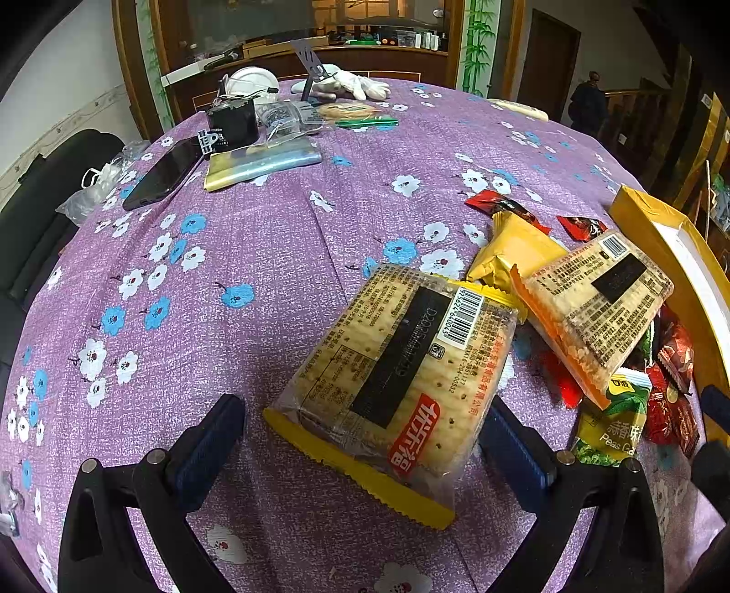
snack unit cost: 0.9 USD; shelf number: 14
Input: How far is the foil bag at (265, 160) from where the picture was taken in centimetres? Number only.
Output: 21.5
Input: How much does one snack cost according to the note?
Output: 0.9 USD
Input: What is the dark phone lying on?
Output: The purple flowered tablecloth
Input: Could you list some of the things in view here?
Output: Wrapped crackers, small snack packets, a phone, white gloves, a flowered tablecloth
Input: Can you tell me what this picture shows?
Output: A black gripper reaches toward a clear-and-yellow pack of crackers on a cloth-covered table, with more snacks and assorted items around it.
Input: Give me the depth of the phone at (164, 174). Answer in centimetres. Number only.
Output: 22.5
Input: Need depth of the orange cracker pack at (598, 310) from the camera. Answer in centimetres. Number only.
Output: 8.6
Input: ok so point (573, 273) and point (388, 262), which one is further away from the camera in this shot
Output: point (388, 262)
